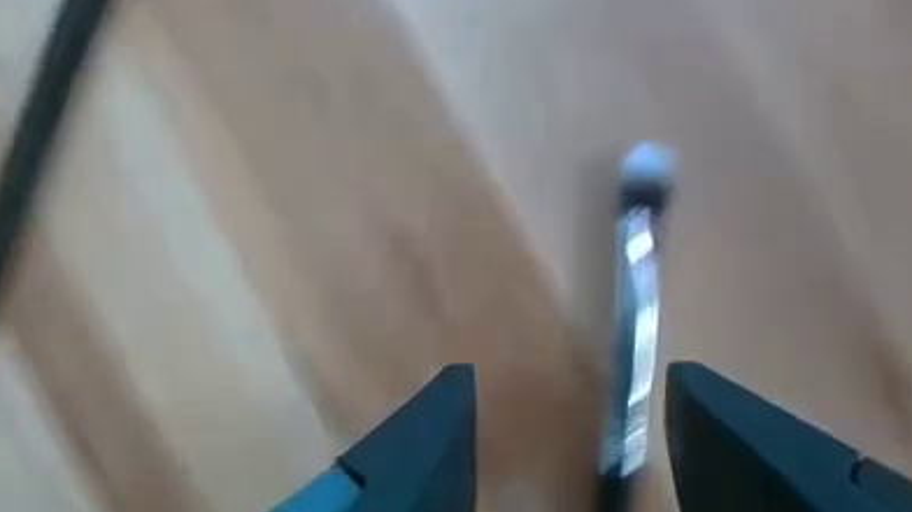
### How far in front of the end effector tip, along its axis, is the paintbrush seen at (627, 345), in cm? Number only.
1.5

### Is the gripper's aim off the paintbrush seen at (627, 345) by no more than 2 centimeters? Write 1 for yes and 0 for no.
1

